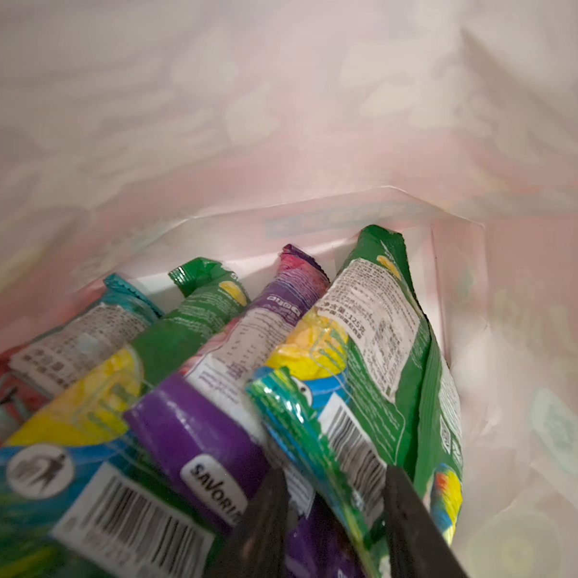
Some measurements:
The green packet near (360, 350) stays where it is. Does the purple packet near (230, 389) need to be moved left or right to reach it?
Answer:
right
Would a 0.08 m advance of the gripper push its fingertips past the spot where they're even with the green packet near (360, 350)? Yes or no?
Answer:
yes
